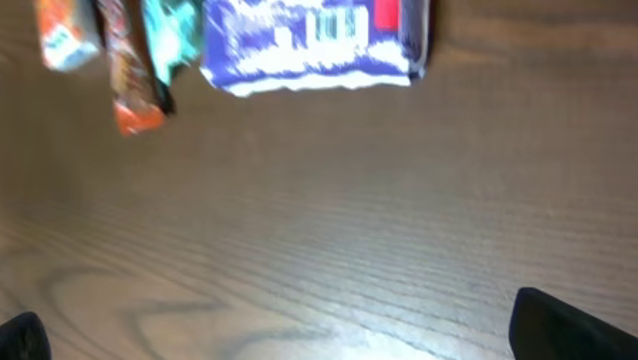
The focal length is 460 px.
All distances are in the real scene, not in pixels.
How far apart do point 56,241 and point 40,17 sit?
203mm

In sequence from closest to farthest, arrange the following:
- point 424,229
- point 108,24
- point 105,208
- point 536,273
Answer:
point 536,273 < point 424,229 < point 108,24 < point 105,208

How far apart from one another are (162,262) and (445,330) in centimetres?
21.5

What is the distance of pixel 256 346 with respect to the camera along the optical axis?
33.1 centimetres

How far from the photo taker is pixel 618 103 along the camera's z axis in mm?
249

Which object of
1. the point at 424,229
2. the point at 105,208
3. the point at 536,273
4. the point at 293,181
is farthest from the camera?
the point at 105,208

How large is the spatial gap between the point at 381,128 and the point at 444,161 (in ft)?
0.138

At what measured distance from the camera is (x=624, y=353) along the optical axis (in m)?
0.072

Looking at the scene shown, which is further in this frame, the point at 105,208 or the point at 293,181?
the point at 105,208

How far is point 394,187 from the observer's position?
11.47 inches

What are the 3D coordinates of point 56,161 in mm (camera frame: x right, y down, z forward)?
(-247, -17, 406)

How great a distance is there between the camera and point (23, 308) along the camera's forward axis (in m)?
0.430

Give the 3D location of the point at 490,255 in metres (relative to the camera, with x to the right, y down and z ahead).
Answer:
(0.095, 0.042, 0.272)

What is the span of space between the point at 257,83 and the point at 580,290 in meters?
0.211

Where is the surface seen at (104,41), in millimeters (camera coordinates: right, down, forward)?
(-187, -121, 381)

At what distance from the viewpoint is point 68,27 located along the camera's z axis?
0.350m

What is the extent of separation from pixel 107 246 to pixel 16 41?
0.765 feet

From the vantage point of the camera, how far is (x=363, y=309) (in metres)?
0.301

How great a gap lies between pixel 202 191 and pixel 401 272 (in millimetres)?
156

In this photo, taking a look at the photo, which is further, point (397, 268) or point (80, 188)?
point (80, 188)

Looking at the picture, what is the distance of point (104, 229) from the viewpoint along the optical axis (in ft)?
1.261

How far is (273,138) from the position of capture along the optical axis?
1.053ft

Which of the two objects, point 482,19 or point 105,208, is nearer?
point 482,19
